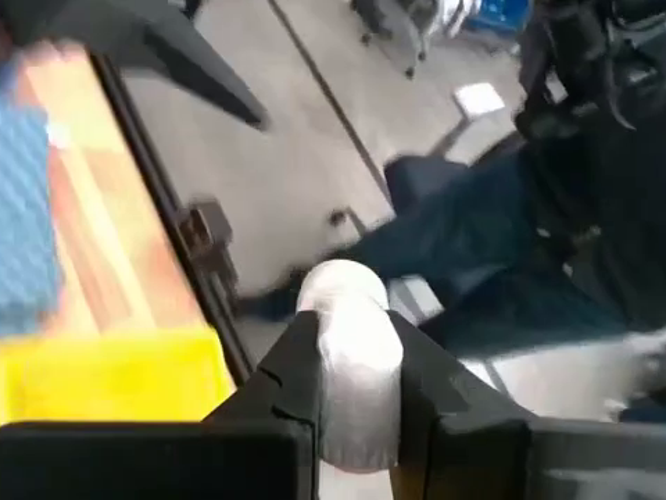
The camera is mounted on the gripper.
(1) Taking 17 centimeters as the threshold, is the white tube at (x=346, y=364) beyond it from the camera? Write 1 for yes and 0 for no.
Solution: 0
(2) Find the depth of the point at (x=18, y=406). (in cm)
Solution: That's 30.6 centimeters.
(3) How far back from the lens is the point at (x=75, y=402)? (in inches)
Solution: The depth is 13.2 inches.
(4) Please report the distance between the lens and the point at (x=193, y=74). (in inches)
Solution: That's 7.0 inches.
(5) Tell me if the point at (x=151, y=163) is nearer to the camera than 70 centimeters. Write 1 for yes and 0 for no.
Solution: 1
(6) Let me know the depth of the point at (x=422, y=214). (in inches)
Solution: Looks like 31.3 inches.
